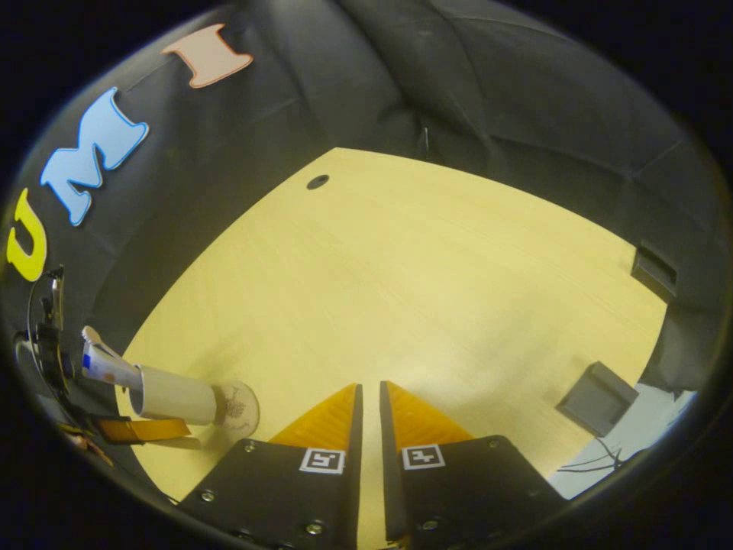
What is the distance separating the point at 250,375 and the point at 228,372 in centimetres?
4.5

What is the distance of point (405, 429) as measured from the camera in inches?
3.34

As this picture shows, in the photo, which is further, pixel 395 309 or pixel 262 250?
pixel 262 250

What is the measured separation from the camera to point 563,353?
0.16 metres

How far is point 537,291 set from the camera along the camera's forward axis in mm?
204

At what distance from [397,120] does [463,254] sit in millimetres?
599

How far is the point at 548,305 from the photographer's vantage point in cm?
19.1

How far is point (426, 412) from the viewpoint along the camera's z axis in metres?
0.10

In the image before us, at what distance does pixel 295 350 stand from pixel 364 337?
0.09 metres

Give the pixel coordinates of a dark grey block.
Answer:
(598,397)

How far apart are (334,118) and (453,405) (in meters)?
0.72

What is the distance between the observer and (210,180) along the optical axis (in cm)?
48.5

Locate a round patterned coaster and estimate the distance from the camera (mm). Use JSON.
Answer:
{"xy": [239, 409], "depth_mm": 238}

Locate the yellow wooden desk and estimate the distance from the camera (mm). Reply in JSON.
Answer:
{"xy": [411, 283], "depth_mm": 271}

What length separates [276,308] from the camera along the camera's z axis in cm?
32.3

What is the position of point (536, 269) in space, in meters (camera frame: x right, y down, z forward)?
(0.175, -0.012, 0.218)

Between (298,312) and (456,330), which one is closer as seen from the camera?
(456,330)

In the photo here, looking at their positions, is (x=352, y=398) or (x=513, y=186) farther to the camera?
(x=513, y=186)

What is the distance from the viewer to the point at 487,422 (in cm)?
15.1

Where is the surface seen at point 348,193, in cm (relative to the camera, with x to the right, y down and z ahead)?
(-3.1, -17.0, 44.0)
